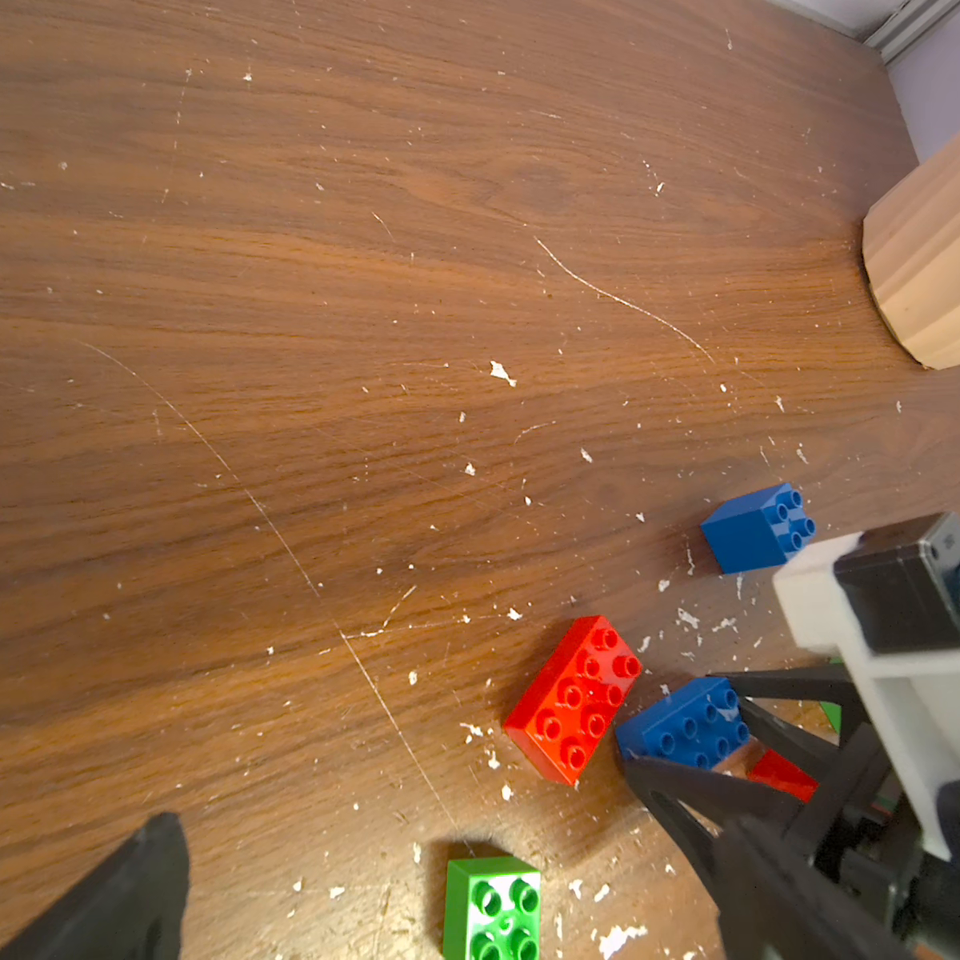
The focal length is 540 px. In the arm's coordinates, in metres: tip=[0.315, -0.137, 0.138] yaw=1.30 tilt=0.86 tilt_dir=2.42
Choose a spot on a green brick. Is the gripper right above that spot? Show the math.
Green brick: pixel (490, 885)
Where the gripper would land: (298, 743)
Gap right in the image ≈ 0.070 m
Gap up in the image ≈ -0.047 m
Image right, in the arm's axes = (cos(yaw), sin(yaw)) = (cos(1.30), sin(1.30)) = (0.267, 0.964)
Image up, in the arm's axes = (-sin(yaw), cos(yaw)) = (-0.964, 0.267)
Move = gap right · image right + gap up · image up = 0.070 · (0.267, 0.964) + (-0.047) · (-0.964, 0.267) = (0.064, 0.055) m
Goal = tip + move = (0.315, -0.137) + (0.064, 0.055) = (0.379, -0.082) m
Length of the move = √(0.064² + 0.055²) = 0.084 m
Lined up (within 0.02 m)? 0.084 ≥ 0.02, so no
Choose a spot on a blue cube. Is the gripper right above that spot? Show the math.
Blue cube: pixel (757, 531)
Where the gripper would land: (298, 743)
Gap right in the image ≈ 0.226 m
Gap up in the image ≈ 0.091 m
Image right, in the arm's axes = (cos(yaw), sin(yaw)) = (cos(1.30), sin(1.30)) = (0.267, 0.964)
Image up, in the arm's axes = (-sin(yaw), cos(yaw)) = (-0.964, 0.267)
Move = gap right · image right + gap up · image up = 0.226 · (0.267, 0.964) + 0.091 · (-0.964, 0.267) = (-0.027, 0.242) m
Goal = tip + move = (0.315, -0.137) + (-0.027, 0.242) = (0.288, 0.105) m
Length of the move = √((-0.027)² + 0.242²) = 0.244 m
Lined up (within 0.02 m)? 0.244 ≥ 0.02, so no
